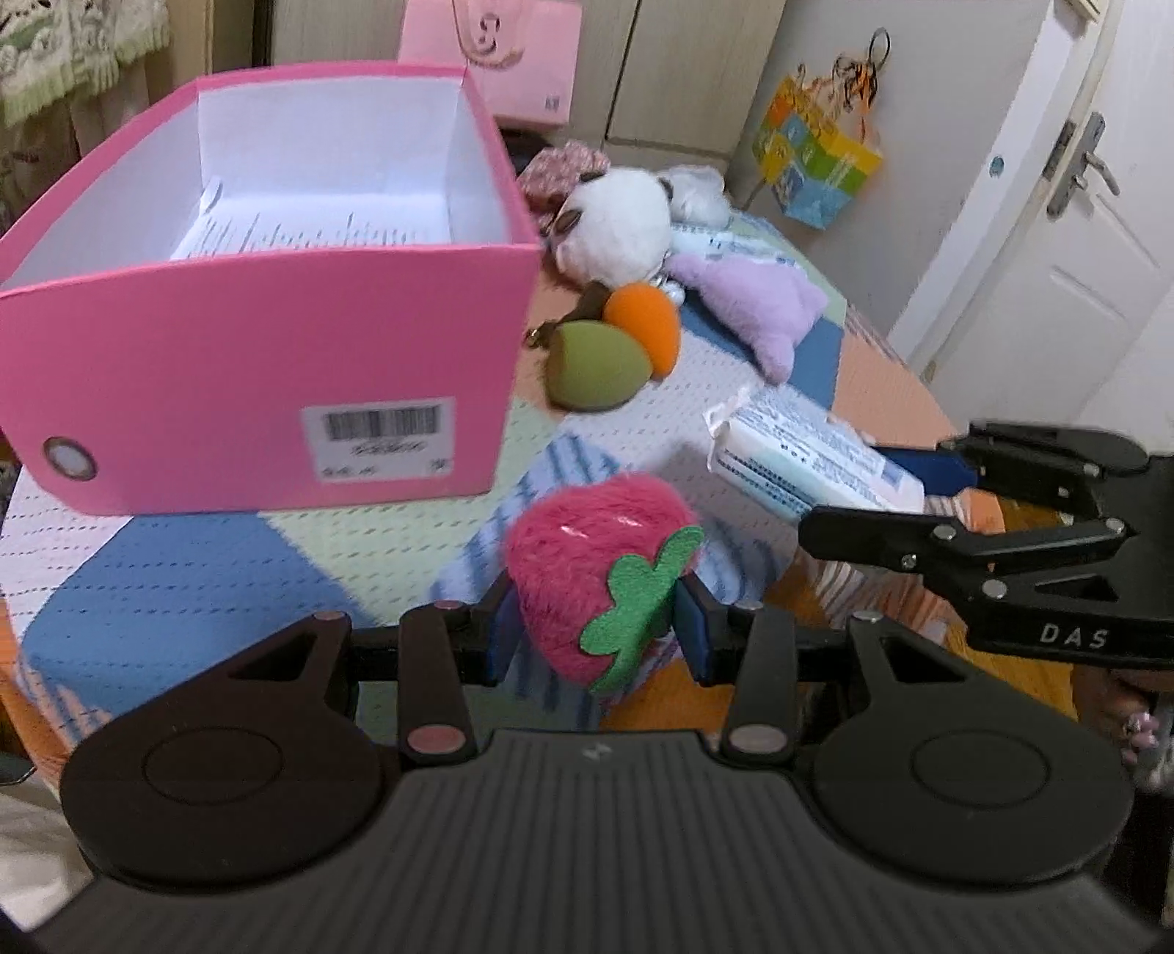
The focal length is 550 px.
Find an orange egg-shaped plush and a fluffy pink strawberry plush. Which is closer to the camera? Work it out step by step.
Orange egg-shaped plush: pixel (637, 310), depth ≈ 27.8 cm
Fluffy pink strawberry plush: pixel (596, 558), depth ≈ 14.3 cm
Comparison: 14.3 < 27.8
Closer to the camera: fluffy pink strawberry plush
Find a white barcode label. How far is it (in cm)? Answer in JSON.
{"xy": [397, 439], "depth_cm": 17.5}
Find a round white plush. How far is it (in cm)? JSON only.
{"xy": [621, 240], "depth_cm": 30.0}
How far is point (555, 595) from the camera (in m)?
0.14
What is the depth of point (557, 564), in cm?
14.3
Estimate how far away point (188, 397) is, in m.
0.14
